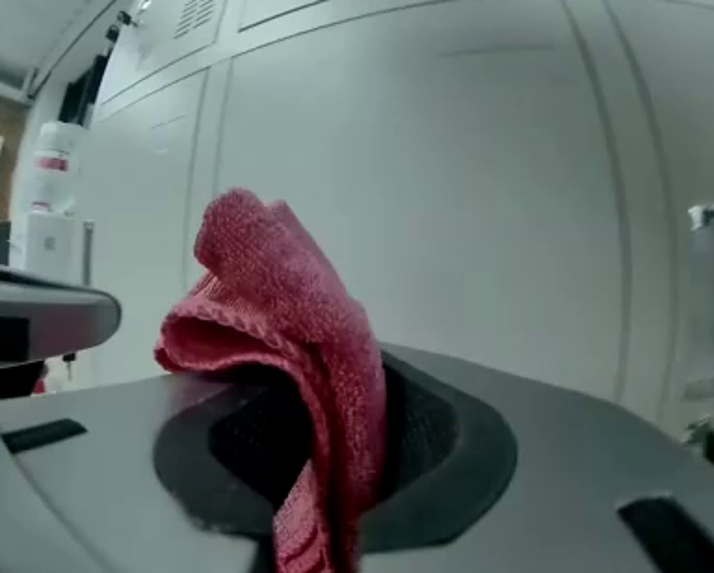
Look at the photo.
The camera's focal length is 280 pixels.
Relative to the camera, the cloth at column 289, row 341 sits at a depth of 7.4 centimeters.
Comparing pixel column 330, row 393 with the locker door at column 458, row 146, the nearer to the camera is pixel column 330, row 393.
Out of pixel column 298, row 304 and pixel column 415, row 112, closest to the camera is pixel column 298, row 304.
